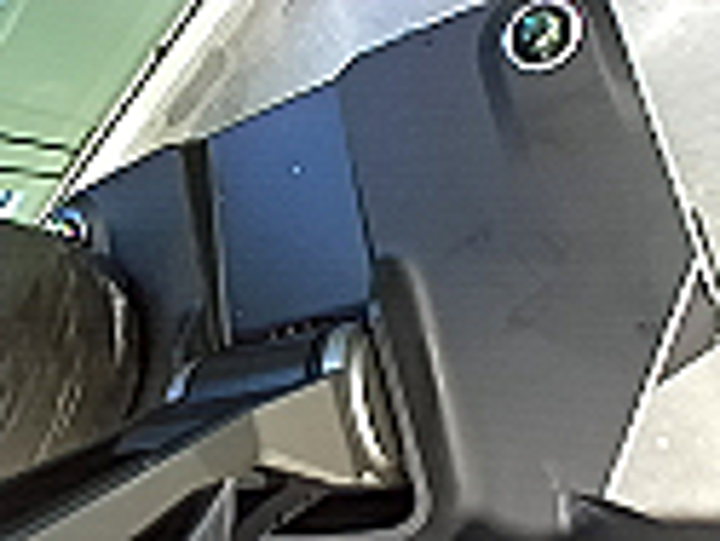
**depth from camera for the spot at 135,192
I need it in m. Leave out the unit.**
0.577

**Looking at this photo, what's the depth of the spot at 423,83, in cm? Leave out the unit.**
45.7

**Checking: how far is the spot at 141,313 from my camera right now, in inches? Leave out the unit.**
21.7

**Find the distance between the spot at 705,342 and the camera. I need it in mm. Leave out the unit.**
389

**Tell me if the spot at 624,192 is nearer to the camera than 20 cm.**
No

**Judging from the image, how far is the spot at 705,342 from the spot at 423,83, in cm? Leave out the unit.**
29.6

